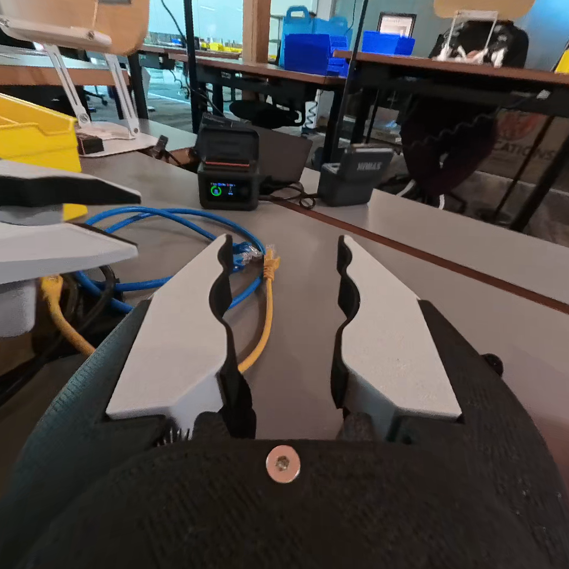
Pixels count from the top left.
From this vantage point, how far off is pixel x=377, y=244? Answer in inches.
Approx. 14 in.
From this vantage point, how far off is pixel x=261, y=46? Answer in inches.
Approx. 93 in.
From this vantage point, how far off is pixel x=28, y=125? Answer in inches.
Approx. 9 in.
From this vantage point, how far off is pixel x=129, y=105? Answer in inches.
Approx. 20 in.
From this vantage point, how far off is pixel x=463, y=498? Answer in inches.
Approx. 2 in.
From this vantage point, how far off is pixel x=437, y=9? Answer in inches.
Approx. 43 in.
